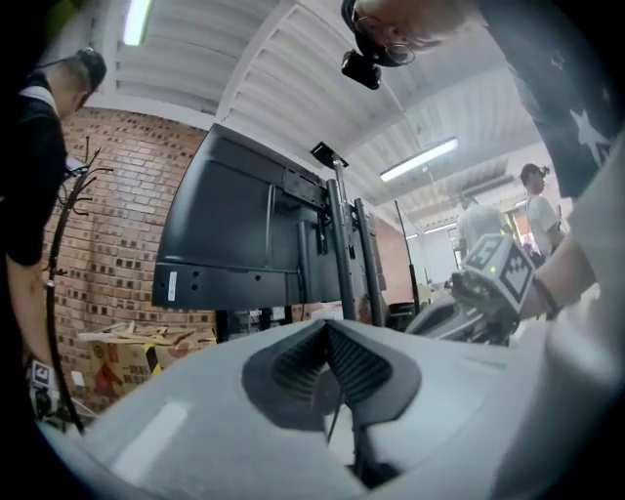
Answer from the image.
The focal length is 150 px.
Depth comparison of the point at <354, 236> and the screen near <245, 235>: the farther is the point at <354, 236>.
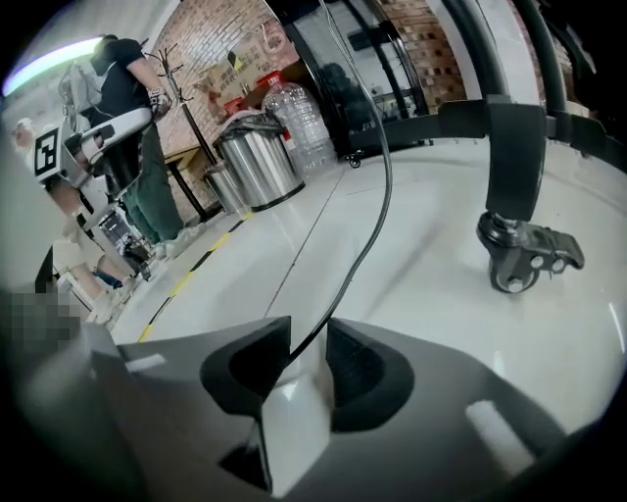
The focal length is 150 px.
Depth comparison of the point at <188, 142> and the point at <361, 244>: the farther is the point at <188, 142>.
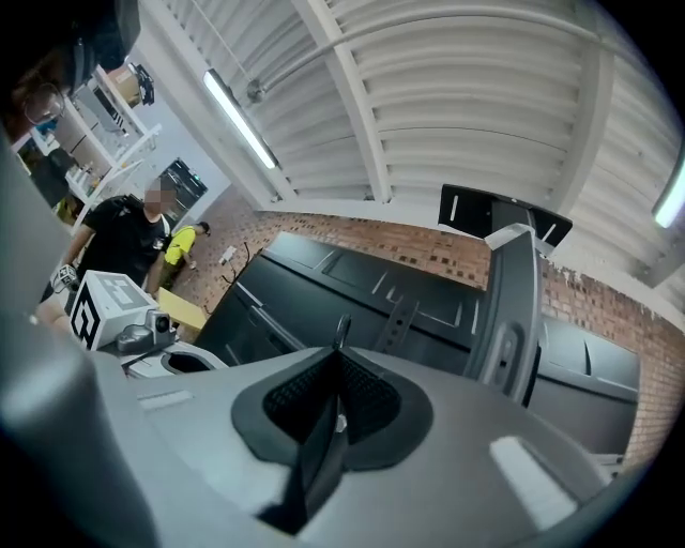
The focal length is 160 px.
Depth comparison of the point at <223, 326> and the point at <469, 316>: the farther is the point at <223, 326>.
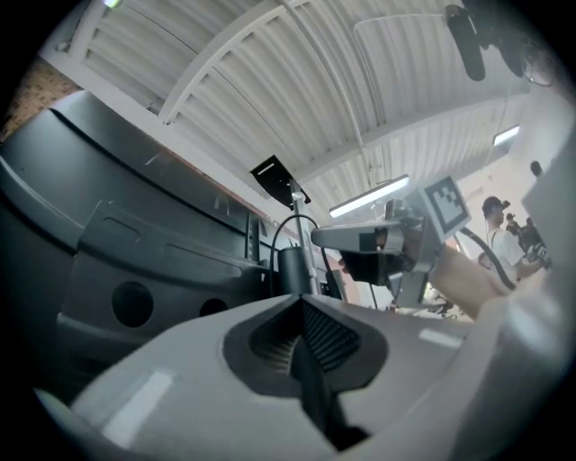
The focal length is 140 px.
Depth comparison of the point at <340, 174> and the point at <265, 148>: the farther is the point at <340, 174>.
